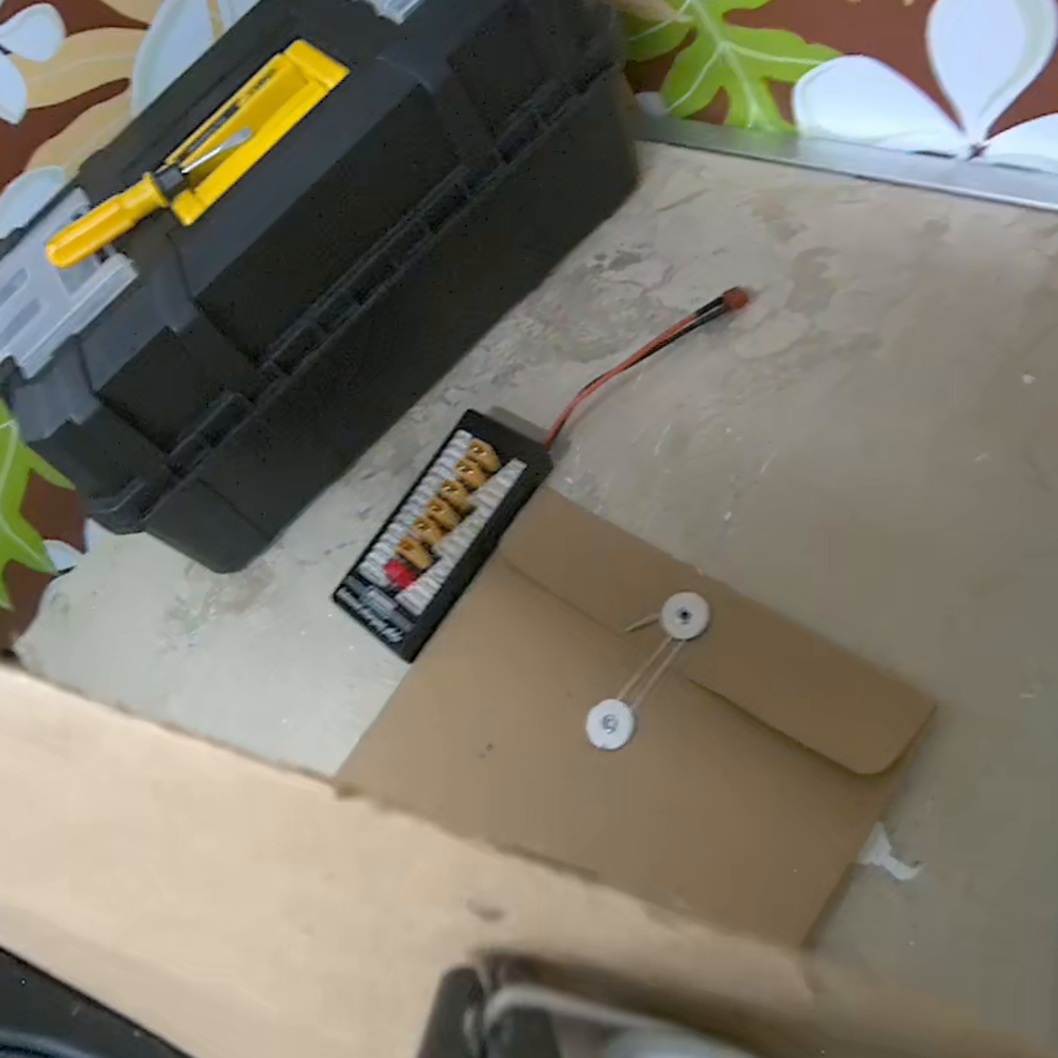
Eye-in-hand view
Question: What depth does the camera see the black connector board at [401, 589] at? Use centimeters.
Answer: 51.0 centimeters

